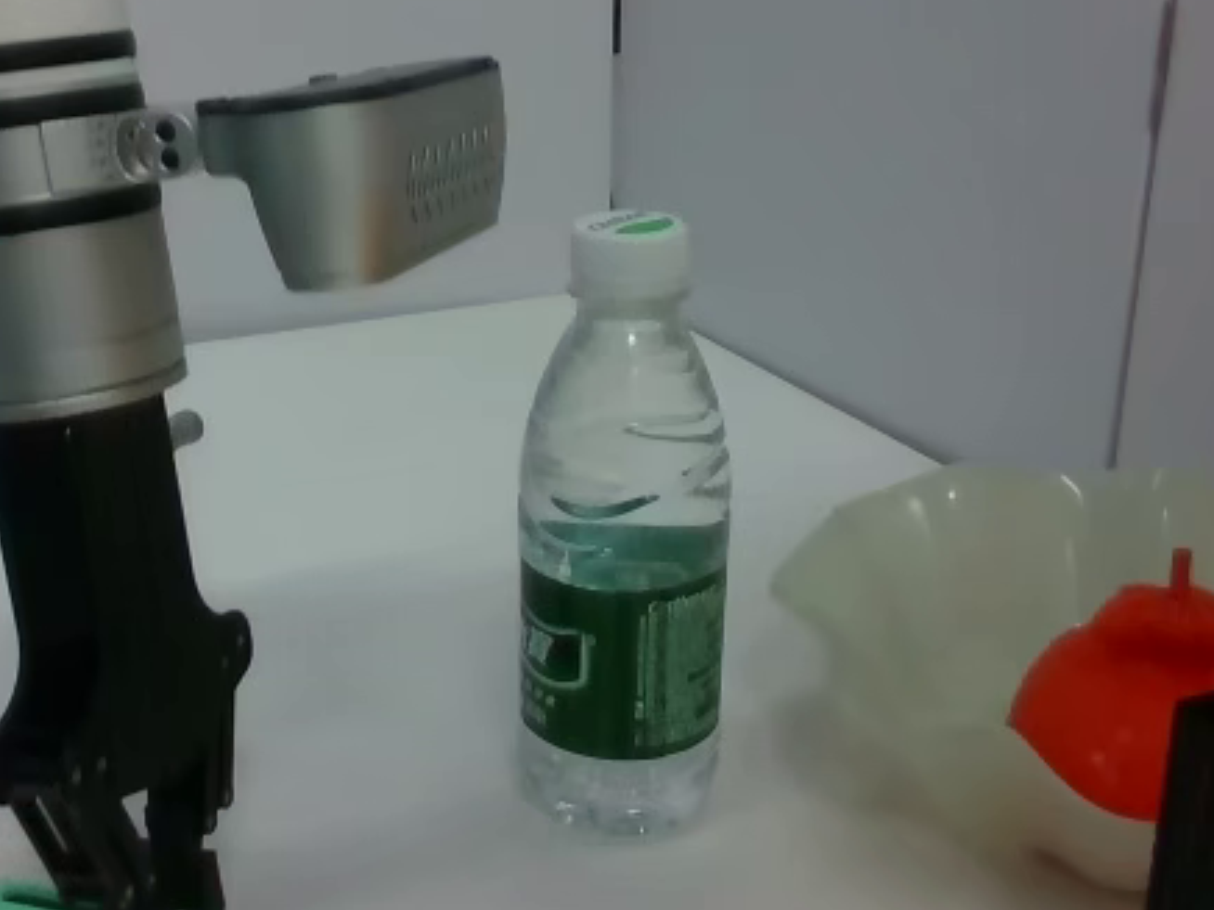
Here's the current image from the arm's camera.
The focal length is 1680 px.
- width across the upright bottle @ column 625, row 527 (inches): 2.3
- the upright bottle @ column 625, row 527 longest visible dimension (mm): 181
